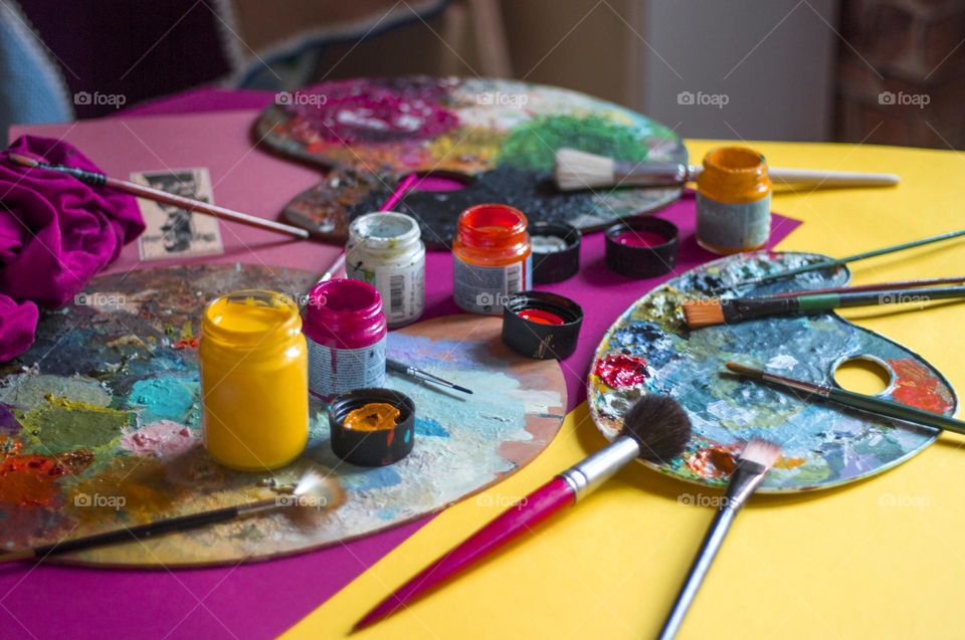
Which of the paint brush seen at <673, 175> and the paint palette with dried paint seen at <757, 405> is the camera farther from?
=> The paint brush, I'd say.
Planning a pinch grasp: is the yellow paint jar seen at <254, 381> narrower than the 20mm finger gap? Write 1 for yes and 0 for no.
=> 0
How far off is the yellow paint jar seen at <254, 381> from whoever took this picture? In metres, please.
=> Estimated at 0.871m.
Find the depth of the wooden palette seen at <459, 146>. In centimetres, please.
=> I'd estimate 124.0cm.
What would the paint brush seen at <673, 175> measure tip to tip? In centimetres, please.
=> I make the paint brush seen at <673, 175> about 23.8cm.
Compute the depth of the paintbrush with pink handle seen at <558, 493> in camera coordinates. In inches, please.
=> 34.0in, roughly.
